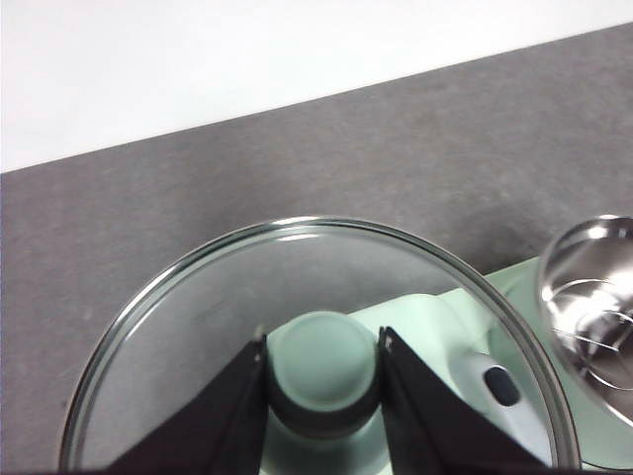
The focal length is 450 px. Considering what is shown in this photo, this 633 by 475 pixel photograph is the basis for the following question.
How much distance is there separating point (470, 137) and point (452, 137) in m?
0.022

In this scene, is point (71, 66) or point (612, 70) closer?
point (71, 66)

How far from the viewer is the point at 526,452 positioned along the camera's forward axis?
0.229 feet

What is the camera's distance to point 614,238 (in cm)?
31.6

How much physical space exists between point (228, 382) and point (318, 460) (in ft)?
0.125

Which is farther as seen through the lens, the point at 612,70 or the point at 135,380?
the point at 612,70

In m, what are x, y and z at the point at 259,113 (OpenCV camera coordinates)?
(-0.081, -0.157, 0.564)

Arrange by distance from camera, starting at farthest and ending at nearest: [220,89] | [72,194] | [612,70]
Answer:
[612,70] > [220,89] > [72,194]

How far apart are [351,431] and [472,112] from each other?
550 mm

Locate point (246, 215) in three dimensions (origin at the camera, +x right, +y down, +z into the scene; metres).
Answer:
(-0.083, -0.024, 0.479)

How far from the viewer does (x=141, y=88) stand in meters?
0.475

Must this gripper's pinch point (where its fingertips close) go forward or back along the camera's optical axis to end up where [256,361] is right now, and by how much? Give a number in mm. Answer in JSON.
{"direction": "back", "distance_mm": 21}

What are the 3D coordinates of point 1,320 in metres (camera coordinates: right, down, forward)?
(-0.289, 0.074, 0.403)

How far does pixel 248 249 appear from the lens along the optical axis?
18.2cm

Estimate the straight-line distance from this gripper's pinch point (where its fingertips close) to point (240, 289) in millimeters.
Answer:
67

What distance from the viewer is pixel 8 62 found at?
1.318 ft

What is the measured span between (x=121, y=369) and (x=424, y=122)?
0.495 meters

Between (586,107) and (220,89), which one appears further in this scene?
(586,107)

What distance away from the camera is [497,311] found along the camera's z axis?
164 mm

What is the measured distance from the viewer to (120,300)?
41.9cm

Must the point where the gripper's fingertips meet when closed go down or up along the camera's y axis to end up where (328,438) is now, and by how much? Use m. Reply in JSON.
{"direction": "down", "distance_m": 0.018}

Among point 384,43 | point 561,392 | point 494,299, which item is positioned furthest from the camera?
point 384,43

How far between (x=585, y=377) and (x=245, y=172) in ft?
1.245

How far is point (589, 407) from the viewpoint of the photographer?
0.260 meters

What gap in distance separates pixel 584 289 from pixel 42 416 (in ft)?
1.409

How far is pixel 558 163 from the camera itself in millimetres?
542

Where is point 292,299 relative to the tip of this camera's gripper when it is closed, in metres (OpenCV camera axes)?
(-0.014, -0.004, 0.063)
